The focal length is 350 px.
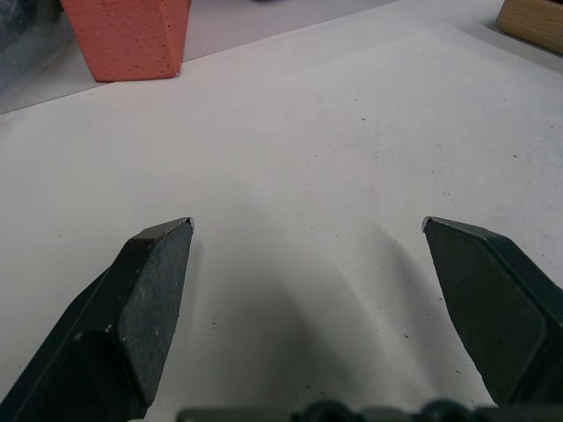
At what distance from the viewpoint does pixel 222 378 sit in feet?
0.30

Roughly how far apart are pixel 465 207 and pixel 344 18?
0.18 m

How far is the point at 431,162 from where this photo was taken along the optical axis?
0.15 meters

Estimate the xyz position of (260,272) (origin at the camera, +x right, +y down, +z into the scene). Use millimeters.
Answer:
(-7, 20, 115)

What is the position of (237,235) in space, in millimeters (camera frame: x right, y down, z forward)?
(-16, 8, 125)

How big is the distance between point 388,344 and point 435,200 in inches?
2.62

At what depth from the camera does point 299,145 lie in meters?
0.16

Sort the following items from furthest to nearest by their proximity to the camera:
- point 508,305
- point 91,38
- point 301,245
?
point 91,38
point 301,245
point 508,305

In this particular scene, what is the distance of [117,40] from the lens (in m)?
0.18

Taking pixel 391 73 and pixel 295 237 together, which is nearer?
pixel 295 237

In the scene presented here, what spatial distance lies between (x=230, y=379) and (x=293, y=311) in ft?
0.09

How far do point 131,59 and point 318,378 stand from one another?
183mm

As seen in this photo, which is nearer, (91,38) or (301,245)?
(301,245)

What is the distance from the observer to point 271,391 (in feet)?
0.30

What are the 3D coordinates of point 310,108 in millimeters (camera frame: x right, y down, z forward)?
(15, -53, 177)

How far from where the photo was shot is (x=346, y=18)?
0.832 feet

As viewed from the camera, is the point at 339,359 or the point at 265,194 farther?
the point at 265,194

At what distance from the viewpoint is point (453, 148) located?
0.16 metres

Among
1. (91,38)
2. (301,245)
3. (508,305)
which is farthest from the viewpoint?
(91,38)

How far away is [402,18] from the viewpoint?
0.26 metres

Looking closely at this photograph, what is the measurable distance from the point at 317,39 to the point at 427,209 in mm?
152

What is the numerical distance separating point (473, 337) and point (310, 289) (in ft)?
0.16

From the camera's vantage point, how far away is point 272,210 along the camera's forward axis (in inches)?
5.24
